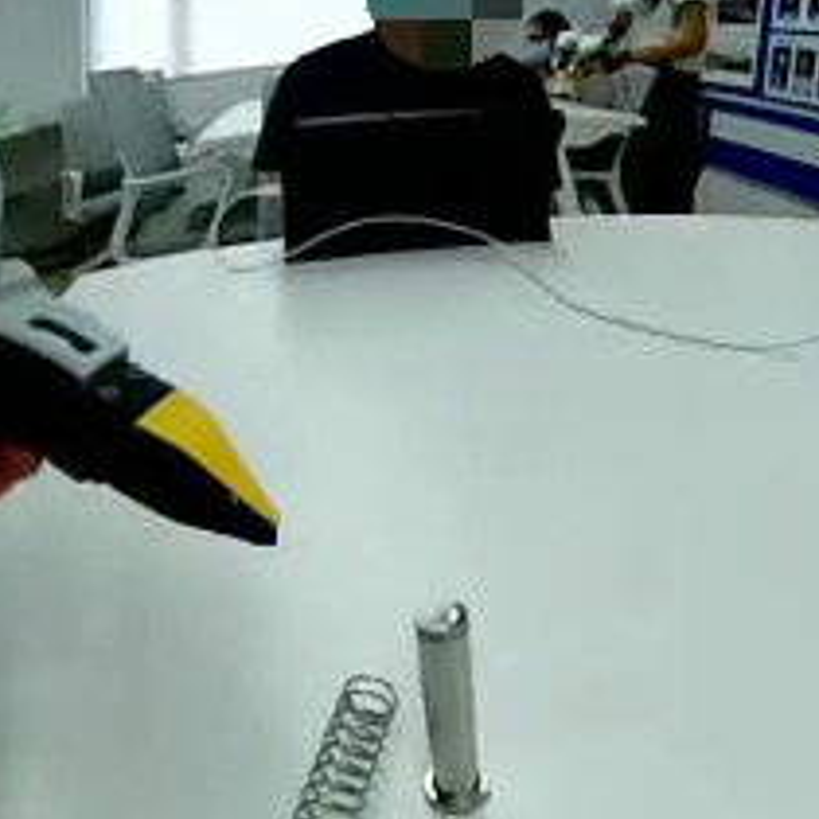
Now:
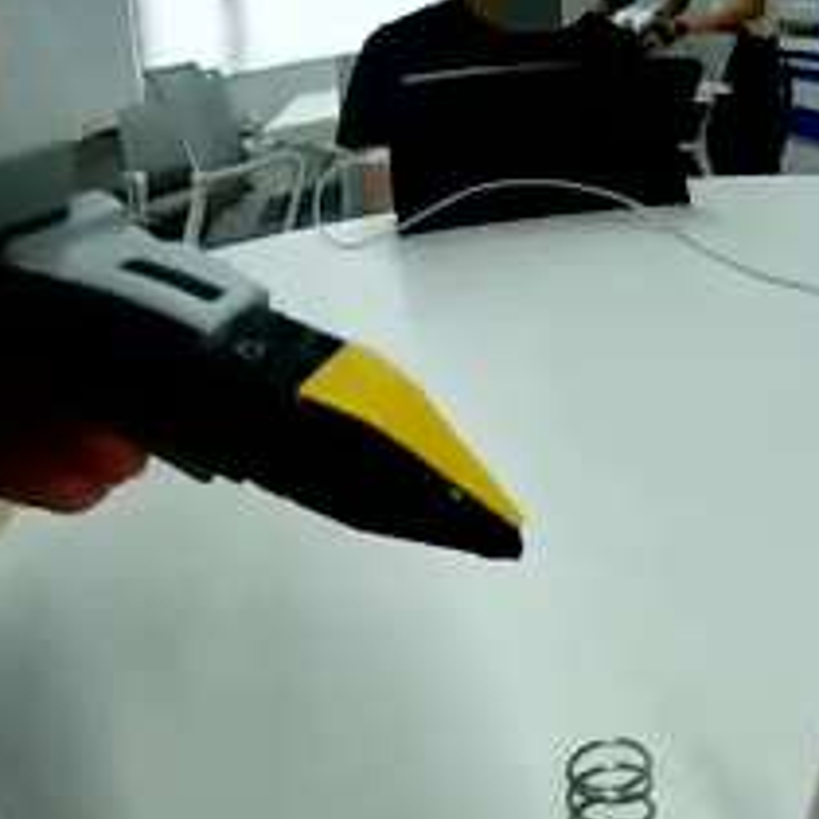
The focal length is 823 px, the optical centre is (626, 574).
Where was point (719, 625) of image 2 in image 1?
[454, 591]
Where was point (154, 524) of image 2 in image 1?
[53, 502]
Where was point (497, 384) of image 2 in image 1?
[336, 401]
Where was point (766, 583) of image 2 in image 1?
[501, 561]
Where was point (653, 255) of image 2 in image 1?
[501, 288]
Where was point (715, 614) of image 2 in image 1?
[454, 582]
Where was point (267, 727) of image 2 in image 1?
[117, 649]
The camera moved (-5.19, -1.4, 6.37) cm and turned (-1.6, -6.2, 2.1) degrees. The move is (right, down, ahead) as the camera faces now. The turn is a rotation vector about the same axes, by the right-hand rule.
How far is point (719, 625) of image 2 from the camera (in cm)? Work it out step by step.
Match in image 1: (454, 591)
Lens distortion: small
Corrected for the turn = (454, 591) rotated by (1.6, 6.2, -2.1) degrees = (546, 572)
Parallax in x = 546 - 719 = -173 px
Pixels from centre = 546 - 626 = -80 px
Depth = (focal length * move right - pixels from centre * move ahead) / parallax = (823 * (-5.19) - (-80) * 6.37) / (-173) = (-4271.37 - (-509.6)) / (-173) = -3761.77 / (-173) = 21.7 cm
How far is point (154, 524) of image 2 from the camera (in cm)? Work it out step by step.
Match in image 1: (53, 502)
Lens distortion: too large to triangulate
Depth: about 25.6 cm
